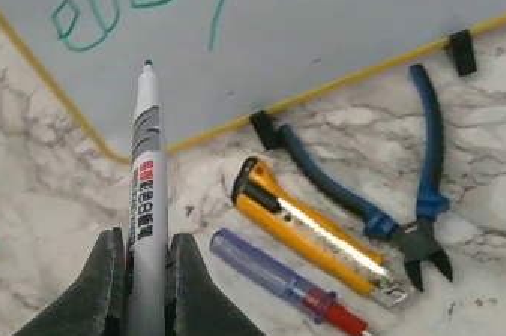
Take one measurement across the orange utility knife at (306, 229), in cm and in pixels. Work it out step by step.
Physical size ≈ 13.6 cm
Edge pixels: (239, 176), (398, 303)
Apparent size = √((398 − 239)² + (303 − 176)²) = 203 px
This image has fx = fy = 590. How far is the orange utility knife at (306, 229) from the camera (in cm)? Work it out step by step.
Distance = focal length × physical size ÷ apparent size = 590 × 13.6 ÷ 203 = 39.5 cm
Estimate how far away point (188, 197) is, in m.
0.46
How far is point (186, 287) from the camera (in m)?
0.11
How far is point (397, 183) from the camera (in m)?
0.40
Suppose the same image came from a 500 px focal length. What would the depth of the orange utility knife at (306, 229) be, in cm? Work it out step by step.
Distance = focal length × physical size ÷ apparent size = 500 × 13.6 ÷ 203 = 33.5 cm
